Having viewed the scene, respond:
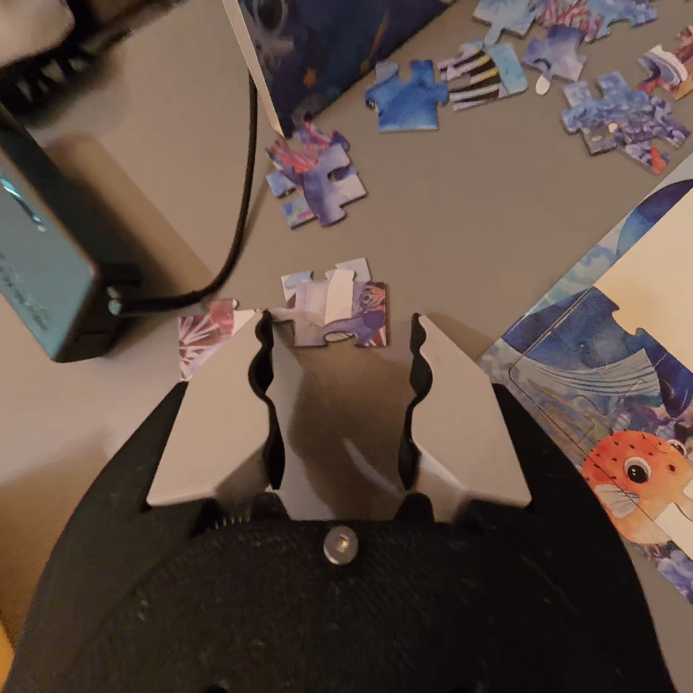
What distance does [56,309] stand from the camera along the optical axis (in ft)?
0.413

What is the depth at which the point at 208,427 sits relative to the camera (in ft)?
0.250

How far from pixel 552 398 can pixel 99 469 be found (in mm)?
229

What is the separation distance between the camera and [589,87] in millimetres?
170

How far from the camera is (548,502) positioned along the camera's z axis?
0.060 m

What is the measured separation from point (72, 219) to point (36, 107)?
123 mm

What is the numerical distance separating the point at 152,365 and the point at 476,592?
16.4 centimetres

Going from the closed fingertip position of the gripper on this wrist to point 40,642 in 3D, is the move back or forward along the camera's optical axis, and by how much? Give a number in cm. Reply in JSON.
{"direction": "back", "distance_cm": 11.0}

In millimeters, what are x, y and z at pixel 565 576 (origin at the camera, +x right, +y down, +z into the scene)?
(38, 39, 50)

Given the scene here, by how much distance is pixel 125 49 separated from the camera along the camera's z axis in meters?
0.179

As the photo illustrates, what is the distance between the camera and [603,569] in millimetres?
51

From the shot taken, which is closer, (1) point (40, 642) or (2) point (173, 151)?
(1) point (40, 642)

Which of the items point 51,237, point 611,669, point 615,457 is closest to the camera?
point 611,669

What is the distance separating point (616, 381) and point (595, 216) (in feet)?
0.293

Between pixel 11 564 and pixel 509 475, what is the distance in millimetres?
223

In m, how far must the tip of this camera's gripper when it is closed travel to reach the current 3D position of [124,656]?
0.130

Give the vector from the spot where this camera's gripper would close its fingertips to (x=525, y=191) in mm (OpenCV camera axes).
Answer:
(100, -72, 9)

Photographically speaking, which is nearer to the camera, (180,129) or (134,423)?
(134,423)

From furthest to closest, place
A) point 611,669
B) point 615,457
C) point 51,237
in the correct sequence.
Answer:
point 615,457, point 51,237, point 611,669

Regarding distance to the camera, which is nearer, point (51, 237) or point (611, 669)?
point (611, 669)

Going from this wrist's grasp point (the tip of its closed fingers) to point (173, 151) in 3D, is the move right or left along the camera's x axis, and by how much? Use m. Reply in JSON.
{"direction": "left", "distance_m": 0.101}

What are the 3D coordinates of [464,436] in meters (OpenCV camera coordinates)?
(0.030, 0.023, 0.075)

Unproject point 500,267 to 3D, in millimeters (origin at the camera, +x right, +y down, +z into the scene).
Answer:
(83, -42, 156)

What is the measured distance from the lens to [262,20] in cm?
12.2

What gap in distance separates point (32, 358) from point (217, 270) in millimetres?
106

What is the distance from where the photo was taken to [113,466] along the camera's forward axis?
0.218 feet

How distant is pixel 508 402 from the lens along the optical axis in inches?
3.33
